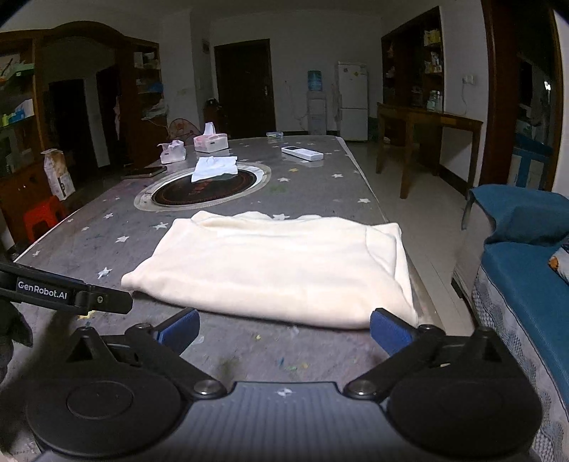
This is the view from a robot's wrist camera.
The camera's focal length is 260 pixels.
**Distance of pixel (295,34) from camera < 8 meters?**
Yes

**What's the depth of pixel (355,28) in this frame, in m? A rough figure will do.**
Roughly 3.4 meters from the viewpoint.

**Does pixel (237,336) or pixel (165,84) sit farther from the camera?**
Pixel (165,84), by depth.

